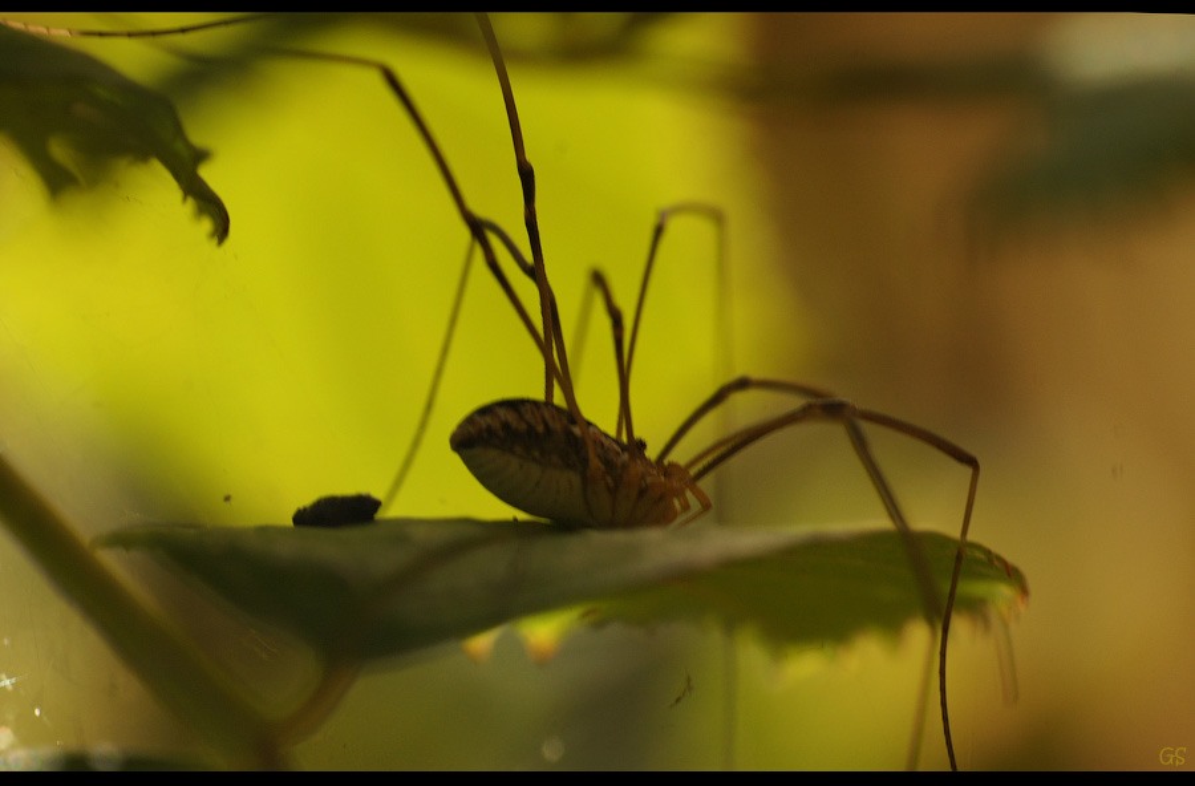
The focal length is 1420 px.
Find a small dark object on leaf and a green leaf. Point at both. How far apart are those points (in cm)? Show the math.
Small dark object on leaf: at (337, 511), depth ≈ 4.8 cm
Green leaf: at (562, 572), depth ≈ 3.9 cm
Gap in the image plane ≈ 0.8 cm
Depth gap = 4.8 − 3.9 = 0.9 cm
Distance = √(gap in the image plane² + depth gap²) = √(0.8² + 0.9²) = 1.2 cm
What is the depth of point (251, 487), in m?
0.058
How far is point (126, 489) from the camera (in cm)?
5.5
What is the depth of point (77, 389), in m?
0.056
